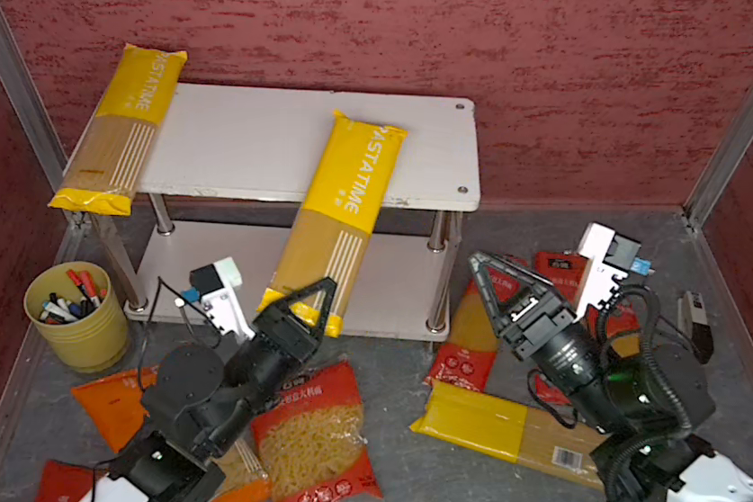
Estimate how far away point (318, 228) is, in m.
0.71
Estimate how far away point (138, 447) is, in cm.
58.9
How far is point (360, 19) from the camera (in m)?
0.96
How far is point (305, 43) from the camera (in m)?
0.99
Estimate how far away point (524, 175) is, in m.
1.21
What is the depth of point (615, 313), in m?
0.60
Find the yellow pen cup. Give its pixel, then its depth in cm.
(75, 306), 98.0 cm
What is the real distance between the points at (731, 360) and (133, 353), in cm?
94.8
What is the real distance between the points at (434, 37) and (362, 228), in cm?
41.3
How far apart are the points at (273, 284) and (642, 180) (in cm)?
84.9
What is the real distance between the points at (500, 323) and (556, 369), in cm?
7.1
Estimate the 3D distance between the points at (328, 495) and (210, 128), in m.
0.49
